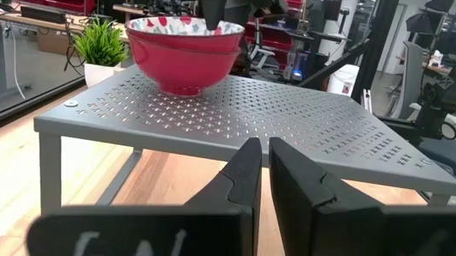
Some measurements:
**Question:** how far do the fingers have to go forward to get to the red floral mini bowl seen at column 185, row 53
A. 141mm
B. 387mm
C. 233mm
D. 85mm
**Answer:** A

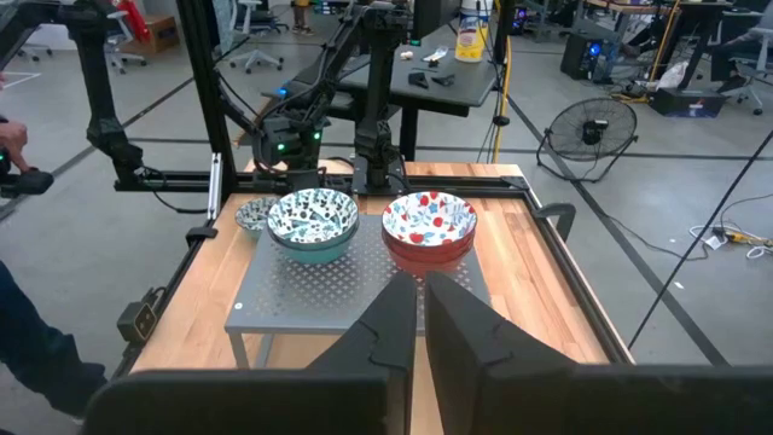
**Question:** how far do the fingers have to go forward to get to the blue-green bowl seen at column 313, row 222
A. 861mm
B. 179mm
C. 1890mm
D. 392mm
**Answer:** D

